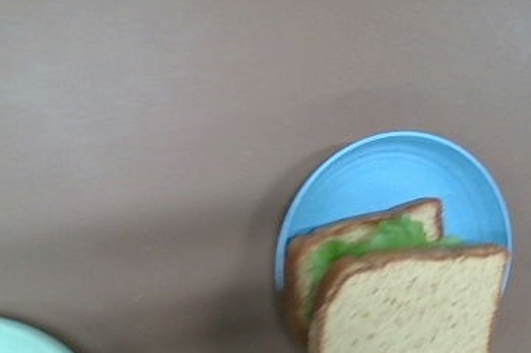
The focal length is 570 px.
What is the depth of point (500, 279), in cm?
39.7
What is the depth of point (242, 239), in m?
0.436
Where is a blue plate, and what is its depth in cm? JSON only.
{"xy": [386, 170], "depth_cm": 45.2}
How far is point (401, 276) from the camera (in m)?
0.385
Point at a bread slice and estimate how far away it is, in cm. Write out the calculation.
Location: (404, 318)
Endpoints: (310, 330), (494, 316)
Size in pixels = sqrt((494 - 310)**2 + (330 - 316)**2) = 185 px
Real size ~ 13.3 cm
Distance = focal length * real size / size in pixels = 570 * 13.3 / 185 = 41.0 cm
